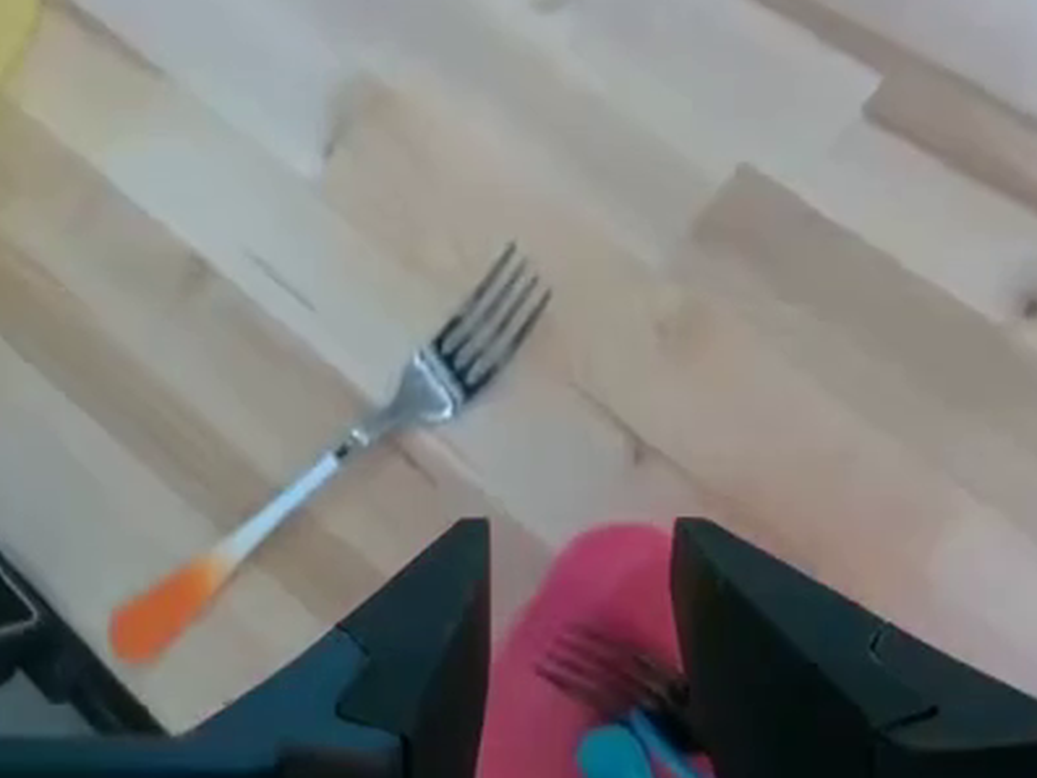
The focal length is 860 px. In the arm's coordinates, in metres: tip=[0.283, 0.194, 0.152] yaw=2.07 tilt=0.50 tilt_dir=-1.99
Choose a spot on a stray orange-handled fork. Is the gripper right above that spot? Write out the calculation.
Stray orange-handled fork: pixel (453, 369)
Where the gripper would land: (721, 496)
Offset right in the image ≈ -0.089 m
Offset up in the image ≈ 0.040 m
Image right, in the arm's axes = (cos(yaw), sin(yaw)) = (cos(2.07), sin(2.07)) = (-0.479, 0.878)
Image up, in the arm's axes = (-sin(yaw), cos(yaw)) = (-0.878, -0.479)
Move = offset right * image right + offset up * image up = -0.089 * (-0.479, 0.878) + 0.040 * (-0.878, -0.479) = (0.008, -0.097) m
Target = tip + move = (0.283, 0.194) + (0.008, -0.097) = (0.291, 0.097) m
Distance to move = sqrt(0.008^2 + (-0.097)^2) = 0.097 m
Lined up (within 0.02 m)? 0.097 >= 0.02, so no
